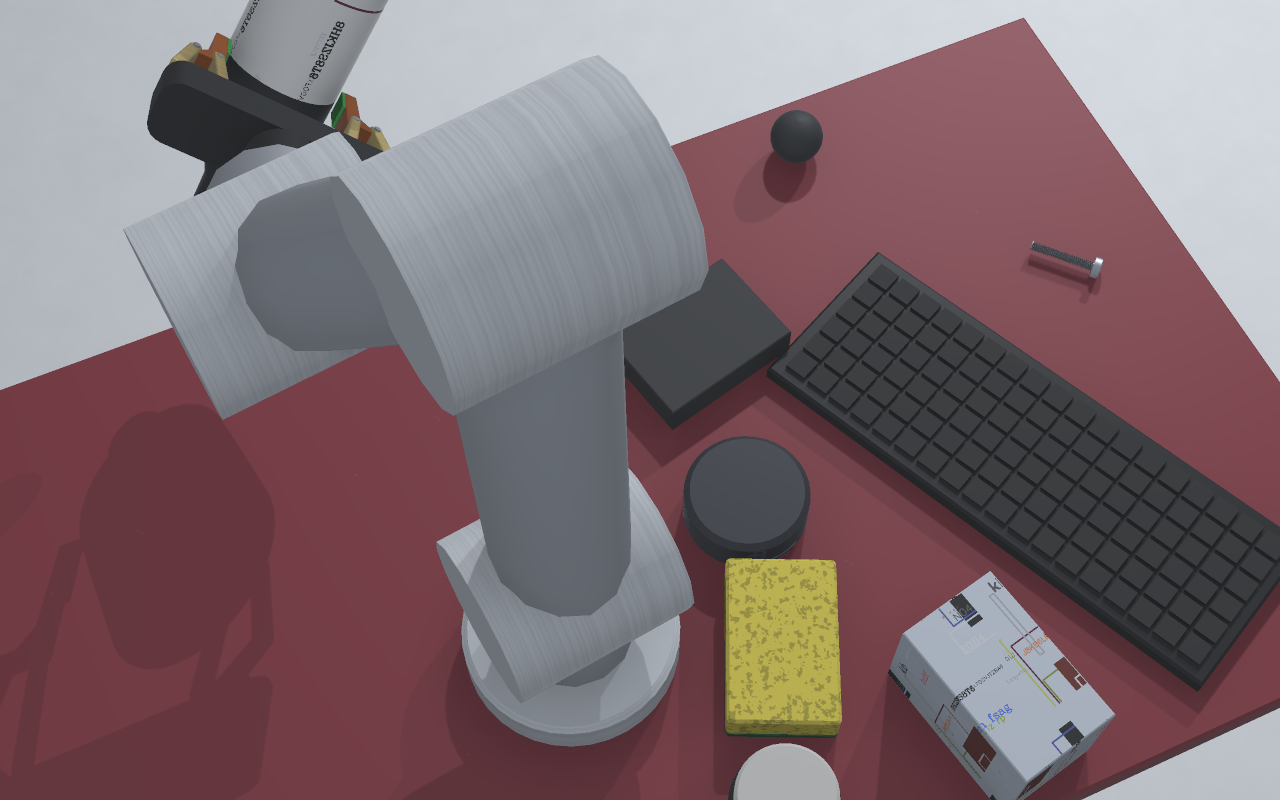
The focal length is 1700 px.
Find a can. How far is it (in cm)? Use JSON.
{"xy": [746, 499], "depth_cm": 112.9}
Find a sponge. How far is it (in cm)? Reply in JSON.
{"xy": [781, 648], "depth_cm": 108.5}
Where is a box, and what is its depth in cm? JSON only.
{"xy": [702, 345], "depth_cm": 119.4}
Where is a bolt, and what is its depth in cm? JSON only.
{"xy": [1070, 258], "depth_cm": 124.6}
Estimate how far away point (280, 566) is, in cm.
114.7
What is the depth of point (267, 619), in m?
1.129
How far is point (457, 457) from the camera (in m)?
1.184
